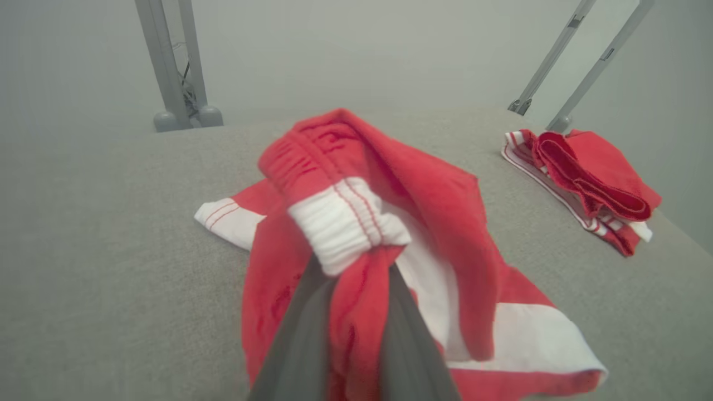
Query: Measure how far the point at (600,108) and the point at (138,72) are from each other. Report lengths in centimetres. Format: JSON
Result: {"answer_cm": 109.9}
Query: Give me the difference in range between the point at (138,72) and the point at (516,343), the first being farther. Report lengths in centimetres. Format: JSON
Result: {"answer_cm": 27.1}
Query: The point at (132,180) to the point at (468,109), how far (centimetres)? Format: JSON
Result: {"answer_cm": 44.9}
